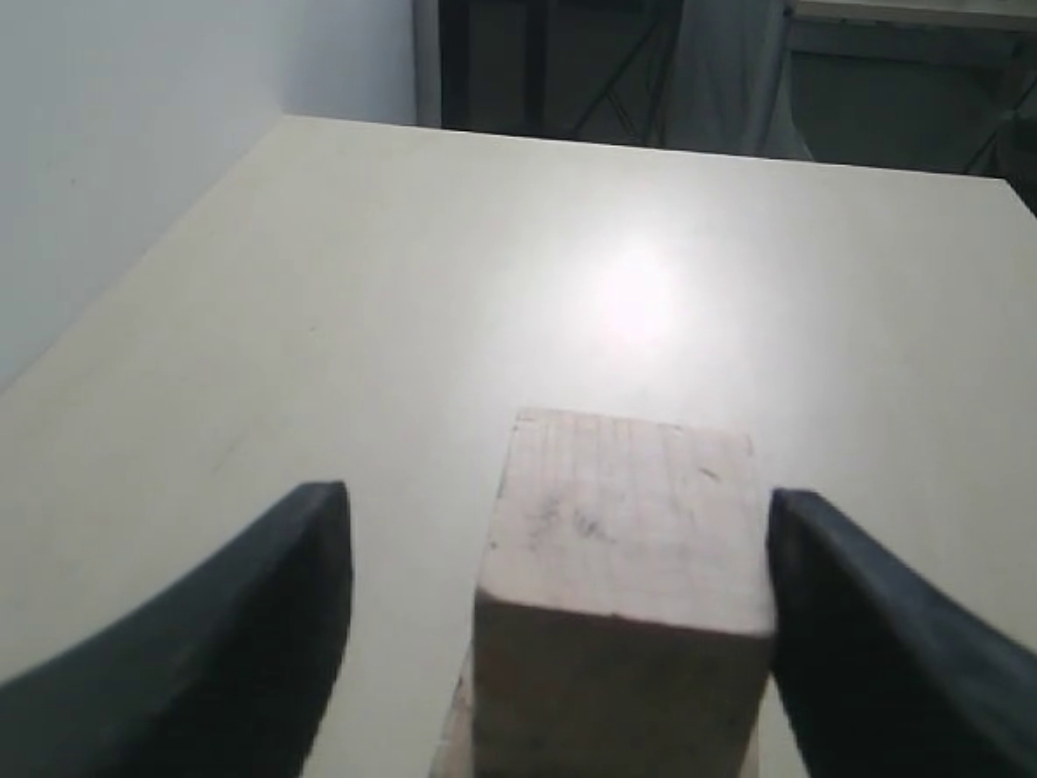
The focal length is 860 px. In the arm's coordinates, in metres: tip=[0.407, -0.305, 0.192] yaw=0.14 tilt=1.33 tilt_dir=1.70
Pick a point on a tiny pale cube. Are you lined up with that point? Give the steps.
Tiny pale cube: at (620, 561)
Where the gripper would land if it went straight down: (569, 548)
Error right in the image ≈ 0.006 m
Error up in the image ≈ -0.007 m
Image right, in the arm's axes = (cos(yaw), sin(yaw)) = (cos(0.14), sin(0.14)) = (0.990, 0.140)
Image up, in the arm's axes = (-sin(yaw), cos(yaw)) = (-0.140, 0.990)
Move = error right * image right + error up * image up = 0.006 * (0.990, 0.140) + (-0.007) * (-0.140, 0.990) = (0.007, -0.006) m
Target = tip + move = (0.407, -0.305) + (0.007, -0.006) = (0.414, -0.311) m
Distance to move = sqrt(0.007^2 + (-0.006)^2) = 0.009 m
Lined up (within 0.02 m)? 0.009 < 0.02, so yes
